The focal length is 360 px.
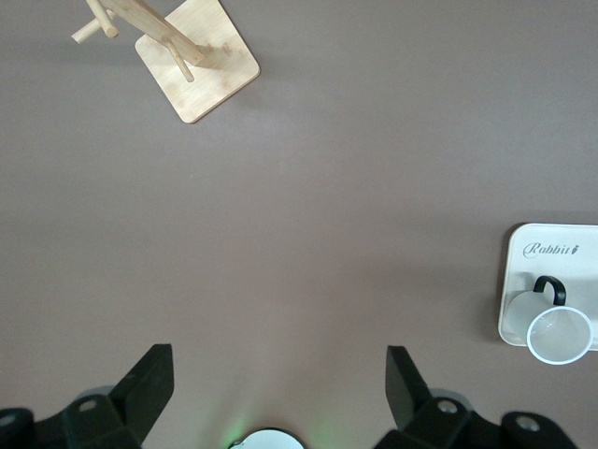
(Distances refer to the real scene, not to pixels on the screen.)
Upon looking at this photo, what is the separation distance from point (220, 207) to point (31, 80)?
0.40m

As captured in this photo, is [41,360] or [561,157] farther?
[41,360]

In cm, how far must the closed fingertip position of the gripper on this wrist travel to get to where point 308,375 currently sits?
57.4

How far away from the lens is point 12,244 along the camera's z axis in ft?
2.29

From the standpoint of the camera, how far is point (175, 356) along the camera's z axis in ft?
2.34

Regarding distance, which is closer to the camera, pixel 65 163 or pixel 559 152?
pixel 559 152

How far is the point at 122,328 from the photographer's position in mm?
712

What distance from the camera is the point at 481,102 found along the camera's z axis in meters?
0.58

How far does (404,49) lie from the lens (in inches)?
22.62

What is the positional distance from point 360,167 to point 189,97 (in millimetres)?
312

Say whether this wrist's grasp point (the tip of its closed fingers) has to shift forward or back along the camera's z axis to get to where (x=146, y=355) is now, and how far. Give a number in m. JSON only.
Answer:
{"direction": "back", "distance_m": 0.027}

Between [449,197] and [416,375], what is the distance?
0.54 m

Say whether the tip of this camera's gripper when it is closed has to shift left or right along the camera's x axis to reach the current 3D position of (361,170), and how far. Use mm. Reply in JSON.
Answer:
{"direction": "right", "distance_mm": 111}

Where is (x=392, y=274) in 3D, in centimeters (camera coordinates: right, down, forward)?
(16.1, 8.2, 64.4)

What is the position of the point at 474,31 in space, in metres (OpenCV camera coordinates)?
(0.269, -0.308, 0.561)

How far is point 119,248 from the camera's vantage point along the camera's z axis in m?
0.68

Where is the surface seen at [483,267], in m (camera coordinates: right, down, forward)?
(0.316, 0.067, 0.628)

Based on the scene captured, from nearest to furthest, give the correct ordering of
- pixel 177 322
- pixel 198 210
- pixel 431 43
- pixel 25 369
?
pixel 431 43, pixel 198 210, pixel 177 322, pixel 25 369

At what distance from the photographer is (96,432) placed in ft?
0.30

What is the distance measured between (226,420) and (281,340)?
0.702 ft

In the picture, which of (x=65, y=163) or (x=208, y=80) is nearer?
(x=208, y=80)

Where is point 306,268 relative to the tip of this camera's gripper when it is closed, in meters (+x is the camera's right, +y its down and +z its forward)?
(0.017, 0.011, 0.492)

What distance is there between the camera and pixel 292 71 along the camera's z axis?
596mm

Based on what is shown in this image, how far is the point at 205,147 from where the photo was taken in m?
0.63

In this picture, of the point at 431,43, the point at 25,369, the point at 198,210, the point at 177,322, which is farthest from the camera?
the point at 25,369

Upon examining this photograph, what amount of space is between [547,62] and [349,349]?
0.58 metres

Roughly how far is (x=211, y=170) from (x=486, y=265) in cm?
50.8
